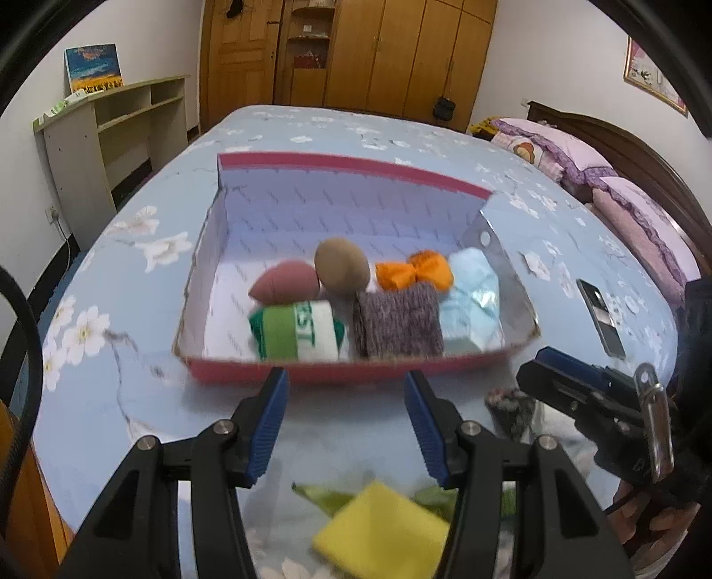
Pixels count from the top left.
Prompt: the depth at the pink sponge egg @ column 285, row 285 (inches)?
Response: 7.6in.

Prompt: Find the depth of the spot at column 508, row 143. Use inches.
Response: 44.7in.

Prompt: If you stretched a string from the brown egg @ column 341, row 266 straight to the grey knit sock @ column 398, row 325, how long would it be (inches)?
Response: 2.4in.

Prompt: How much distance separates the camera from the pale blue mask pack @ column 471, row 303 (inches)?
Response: 8.6in.

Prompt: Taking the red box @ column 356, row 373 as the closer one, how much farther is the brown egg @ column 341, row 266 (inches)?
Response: 1.4in.

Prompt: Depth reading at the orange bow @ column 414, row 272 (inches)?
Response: 9.3in.

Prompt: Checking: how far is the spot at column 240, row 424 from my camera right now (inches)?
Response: 3.1in.

